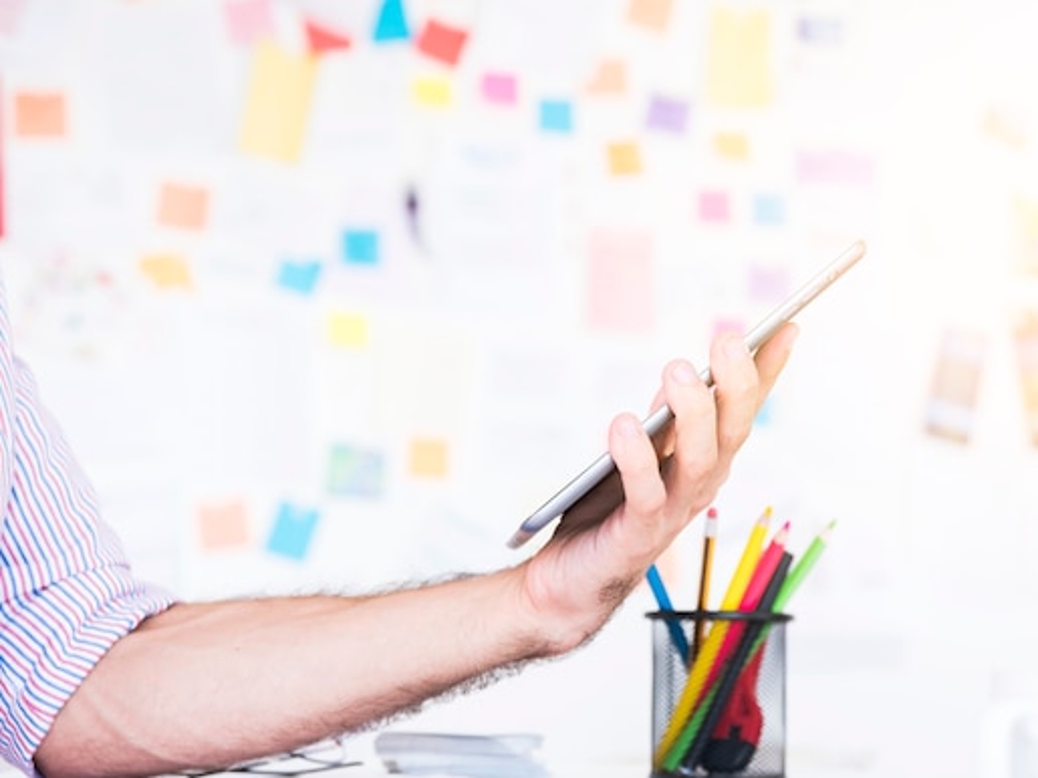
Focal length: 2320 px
distance from camera to the yellow pencil near x=712, y=641? Tell me briefly. I'd say 1.39 m.
distance from camera to the tablet near x=666, y=414? Tell me briefly. I'd say 1.13 m.
distance from camera to the black mesh pencil holder near x=718, y=696? Tell me briefly. I'd say 1.36 m.
distance from camera to point x=83, y=279? Tell me briefly. I'd say 2.06 m.
distance from camera to point x=212, y=647? Tell me briefly. I'd say 1.27 m.
